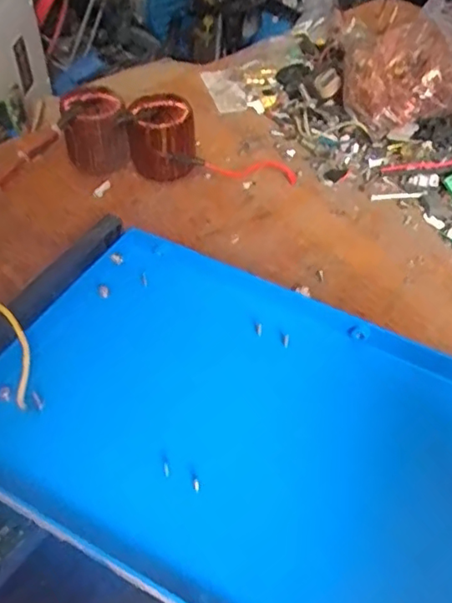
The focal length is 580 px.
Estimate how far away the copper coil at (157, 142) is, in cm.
56.6
